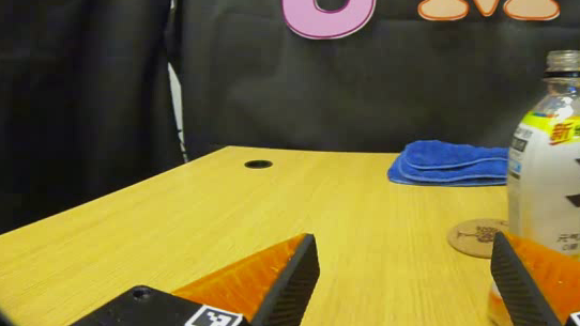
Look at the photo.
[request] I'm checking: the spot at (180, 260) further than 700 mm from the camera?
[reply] no
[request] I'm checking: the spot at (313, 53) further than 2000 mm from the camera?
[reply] no
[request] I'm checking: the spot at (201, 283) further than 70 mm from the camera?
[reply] yes
